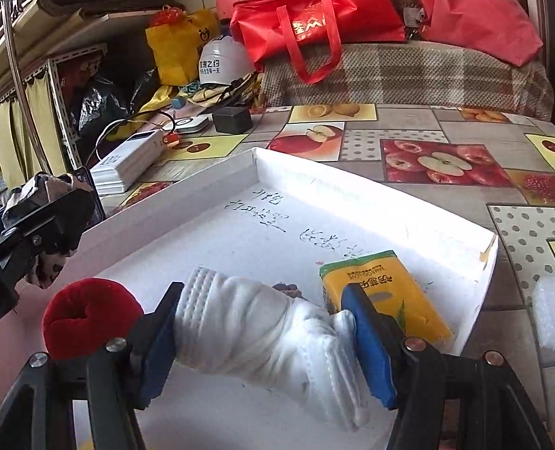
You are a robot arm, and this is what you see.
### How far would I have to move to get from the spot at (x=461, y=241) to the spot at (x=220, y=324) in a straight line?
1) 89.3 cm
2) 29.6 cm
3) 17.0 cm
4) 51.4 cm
3) 17.0 cm

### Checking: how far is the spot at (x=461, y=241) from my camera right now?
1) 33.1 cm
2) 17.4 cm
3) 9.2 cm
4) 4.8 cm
2) 17.4 cm

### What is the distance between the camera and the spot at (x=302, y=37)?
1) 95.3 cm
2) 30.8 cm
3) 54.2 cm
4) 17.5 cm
3) 54.2 cm

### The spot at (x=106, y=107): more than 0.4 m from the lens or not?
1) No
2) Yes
2) Yes

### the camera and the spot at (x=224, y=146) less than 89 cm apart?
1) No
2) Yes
2) Yes

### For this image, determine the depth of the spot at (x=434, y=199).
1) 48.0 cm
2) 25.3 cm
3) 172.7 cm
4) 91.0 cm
2) 25.3 cm

